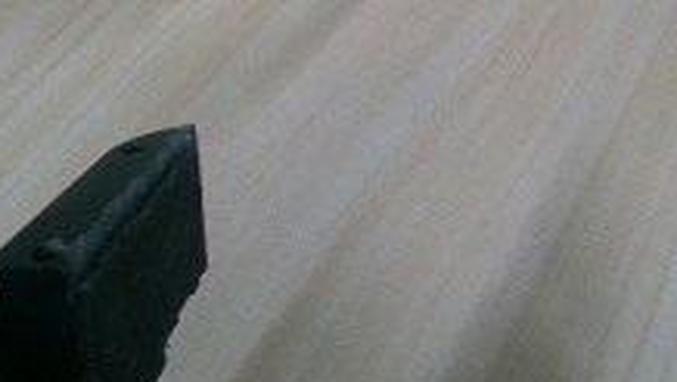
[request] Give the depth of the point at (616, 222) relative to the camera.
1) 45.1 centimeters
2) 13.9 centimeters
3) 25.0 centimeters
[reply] 2
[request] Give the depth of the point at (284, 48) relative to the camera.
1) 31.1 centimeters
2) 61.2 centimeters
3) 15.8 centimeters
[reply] 3
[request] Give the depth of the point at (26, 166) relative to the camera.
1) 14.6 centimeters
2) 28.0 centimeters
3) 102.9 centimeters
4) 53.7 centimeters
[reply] 1
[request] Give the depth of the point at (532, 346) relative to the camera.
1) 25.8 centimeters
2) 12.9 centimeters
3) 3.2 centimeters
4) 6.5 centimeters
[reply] 2
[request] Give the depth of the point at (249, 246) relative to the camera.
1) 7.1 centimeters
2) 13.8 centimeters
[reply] 2
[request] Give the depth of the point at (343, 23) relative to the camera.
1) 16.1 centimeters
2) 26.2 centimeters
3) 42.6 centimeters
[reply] 1
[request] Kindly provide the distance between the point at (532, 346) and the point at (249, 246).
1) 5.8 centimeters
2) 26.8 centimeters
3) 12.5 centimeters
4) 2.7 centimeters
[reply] 1
